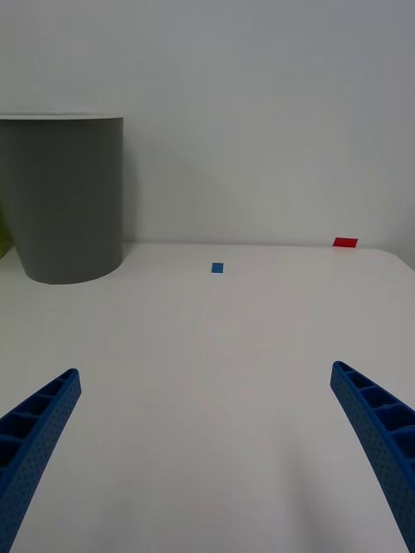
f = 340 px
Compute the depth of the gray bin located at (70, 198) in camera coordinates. 45 cm
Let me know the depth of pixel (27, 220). 46 cm
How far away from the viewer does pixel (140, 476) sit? 25 cm
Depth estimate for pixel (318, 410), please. 31 cm
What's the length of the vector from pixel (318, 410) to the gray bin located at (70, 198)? 39 cm
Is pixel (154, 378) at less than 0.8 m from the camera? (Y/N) Y
